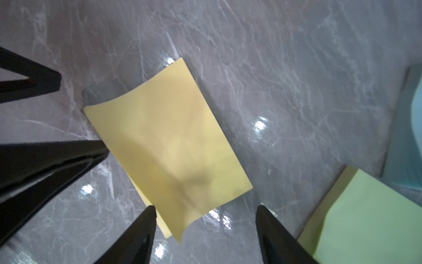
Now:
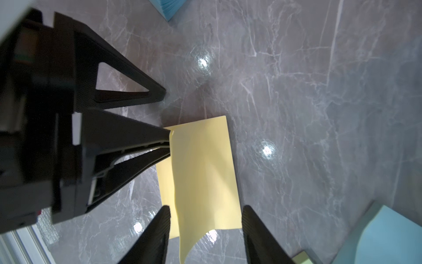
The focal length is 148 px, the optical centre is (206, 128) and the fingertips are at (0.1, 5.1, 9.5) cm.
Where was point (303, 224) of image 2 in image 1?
[337, 133]
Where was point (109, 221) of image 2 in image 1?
[96, 238]
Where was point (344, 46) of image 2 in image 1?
out of view
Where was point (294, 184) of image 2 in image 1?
[310, 88]
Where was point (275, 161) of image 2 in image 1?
[278, 68]
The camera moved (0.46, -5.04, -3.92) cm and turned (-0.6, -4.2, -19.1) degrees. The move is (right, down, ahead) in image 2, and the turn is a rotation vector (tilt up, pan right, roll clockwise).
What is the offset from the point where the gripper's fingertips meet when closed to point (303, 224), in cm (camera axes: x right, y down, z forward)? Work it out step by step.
In image 1: (337, 133)
Lens distortion: small
Corrected for the turn = (337, 133) rotated by (0.6, 4.2, 19.1) degrees = (348, 179)
Parallax in x = 348 - 303 = 45 px
Pixels from centre = 348 - 206 = 142 px
Depth = (focal length · move right - pixels from centre · move ahead) / parallax = (148 · 0.46 - 142 · (-3.92)) / 45 = (68.08 - (-556.64)) / 45 = 624.72 / 45 = 13.9 cm
Right of the camera ≈ 9.2 cm
Down from the camera ≈ 8.4 cm
From the fingertips = (right, down, depth) - fingertips = (9.2, 8.4, 13.9) - (0.1, 5.1, 9.5) = (9.1, 3.3, 4.4) cm
Would the fingertips close on that exact spot? no
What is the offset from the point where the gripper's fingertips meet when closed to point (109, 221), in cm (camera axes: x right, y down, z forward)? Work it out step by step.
In image 1: (96, 238)
Lens distortion: small
Corrected for the turn = (96, 238) rotated by (0.6, 4.2, 19.1) degrees = (85, 192)
Parallax in y = 192 - 221 = -29 px
Pixels from centre = 192 - 128 = 64 px
Depth = (focal length · move down - pixels from centre · move ahead) / parallax = (148 · (-5.04) - 64 · (-3.92)) / (-29) = (-745.92 - (-250.88)) / (-29) = -495.04 / (-29) = 17.1 cm
Right of the camera ≈ -11.2 cm
Down from the camera ≈ 10.0 cm
From the fingertips = (right, down, depth) - fingertips = (-11.2, 10.0, 17.1) - (0.1, 5.1, 9.5) = (-11.3, 4.9, 7.6) cm
Would the fingertips close on that exact spot? no
